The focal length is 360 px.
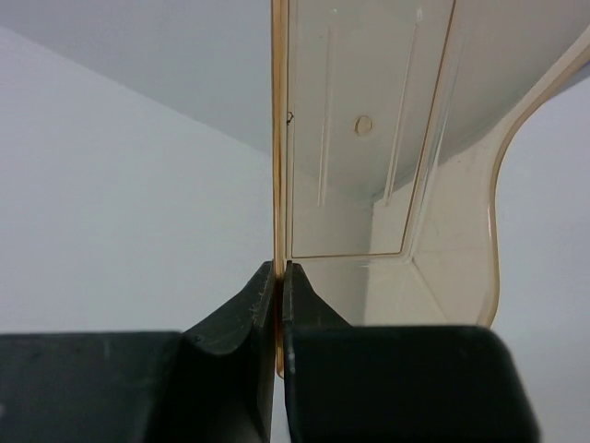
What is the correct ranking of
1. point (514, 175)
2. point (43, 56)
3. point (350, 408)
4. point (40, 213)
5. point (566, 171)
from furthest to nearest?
point (43, 56) → point (40, 213) → point (514, 175) → point (566, 171) → point (350, 408)

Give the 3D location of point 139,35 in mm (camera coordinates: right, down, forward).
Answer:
(-301, -353, 678)

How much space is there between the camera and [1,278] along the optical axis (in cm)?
58.3

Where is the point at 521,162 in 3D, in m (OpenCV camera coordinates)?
(0.364, -0.096, 0.585)

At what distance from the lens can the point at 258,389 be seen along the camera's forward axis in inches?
2.48

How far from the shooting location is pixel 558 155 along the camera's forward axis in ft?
1.751

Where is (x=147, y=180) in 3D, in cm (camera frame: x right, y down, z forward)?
(-31.8, -8.7, 75.6)

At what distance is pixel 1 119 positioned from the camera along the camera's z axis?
645 millimetres

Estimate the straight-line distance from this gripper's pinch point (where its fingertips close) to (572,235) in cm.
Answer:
49.1

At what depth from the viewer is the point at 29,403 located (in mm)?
30

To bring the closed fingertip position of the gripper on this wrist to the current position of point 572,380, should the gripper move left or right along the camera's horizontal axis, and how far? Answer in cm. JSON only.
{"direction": "right", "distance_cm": 32.3}

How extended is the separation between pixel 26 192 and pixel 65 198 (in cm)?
6.0

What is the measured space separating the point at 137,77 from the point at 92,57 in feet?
0.296

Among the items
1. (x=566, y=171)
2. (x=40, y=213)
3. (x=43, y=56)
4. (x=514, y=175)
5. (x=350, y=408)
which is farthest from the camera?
(x=43, y=56)

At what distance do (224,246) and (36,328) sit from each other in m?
0.364

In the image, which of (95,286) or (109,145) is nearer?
(95,286)

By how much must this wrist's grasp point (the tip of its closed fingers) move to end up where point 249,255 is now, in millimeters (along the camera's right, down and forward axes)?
(-106, 57, 681)

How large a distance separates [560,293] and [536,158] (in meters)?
0.222

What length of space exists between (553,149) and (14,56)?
0.967 metres

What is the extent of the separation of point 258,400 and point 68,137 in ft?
2.608

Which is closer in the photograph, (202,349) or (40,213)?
(202,349)

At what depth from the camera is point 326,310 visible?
0.293ft

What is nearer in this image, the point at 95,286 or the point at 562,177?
the point at 562,177

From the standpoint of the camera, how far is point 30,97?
2.237ft

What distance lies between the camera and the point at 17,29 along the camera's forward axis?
27.69 inches

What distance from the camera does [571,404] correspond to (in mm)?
406

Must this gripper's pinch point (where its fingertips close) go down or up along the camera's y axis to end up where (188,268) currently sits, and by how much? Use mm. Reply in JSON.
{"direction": "down", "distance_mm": 77}
